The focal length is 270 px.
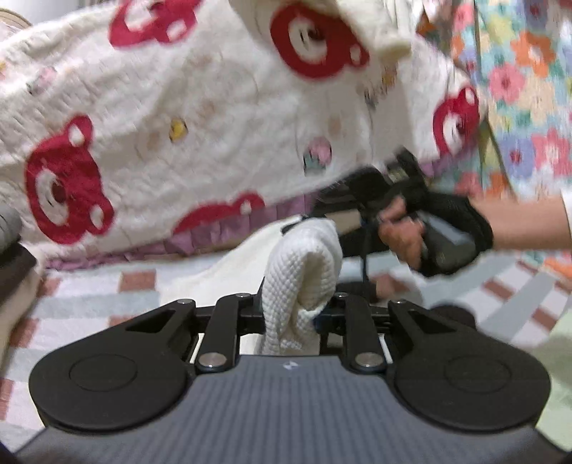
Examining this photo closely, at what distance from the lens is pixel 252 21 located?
42.4cm

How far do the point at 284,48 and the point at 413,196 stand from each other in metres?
0.395

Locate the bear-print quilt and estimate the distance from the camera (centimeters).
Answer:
[200, 118], 44.2 centimeters

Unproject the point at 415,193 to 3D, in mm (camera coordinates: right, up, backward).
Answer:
(148, 35, -287)

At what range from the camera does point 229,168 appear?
49.0cm

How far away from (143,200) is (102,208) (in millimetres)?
90

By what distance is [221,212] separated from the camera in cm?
51.0

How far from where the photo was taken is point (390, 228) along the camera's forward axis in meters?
0.283

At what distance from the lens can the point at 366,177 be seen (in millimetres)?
304

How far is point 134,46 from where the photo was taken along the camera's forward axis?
0.357 m

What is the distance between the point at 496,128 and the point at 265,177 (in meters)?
0.748

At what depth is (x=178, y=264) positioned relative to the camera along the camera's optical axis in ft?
1.536

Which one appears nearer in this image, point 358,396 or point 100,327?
point 358,396

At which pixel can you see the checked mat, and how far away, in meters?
(89, 303), 0.322 meters

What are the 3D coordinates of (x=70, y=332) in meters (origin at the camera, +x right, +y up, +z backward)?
(-0.301, -0.150, -0.254)

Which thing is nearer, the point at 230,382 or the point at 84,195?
the point at 230,382

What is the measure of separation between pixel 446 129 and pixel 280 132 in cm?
46.3

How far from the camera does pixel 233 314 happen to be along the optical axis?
3.37 inches

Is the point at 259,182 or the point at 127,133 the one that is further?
the point at 259,182
